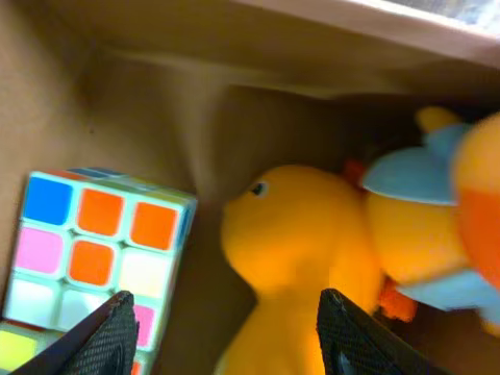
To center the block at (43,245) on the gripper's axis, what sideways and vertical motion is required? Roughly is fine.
7 cm left; 0 cm up

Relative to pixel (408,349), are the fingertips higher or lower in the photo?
higher

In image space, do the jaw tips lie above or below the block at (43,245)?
below

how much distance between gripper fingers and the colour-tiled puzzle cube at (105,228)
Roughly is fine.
5 cm

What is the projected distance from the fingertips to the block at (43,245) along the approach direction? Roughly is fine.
3 cm

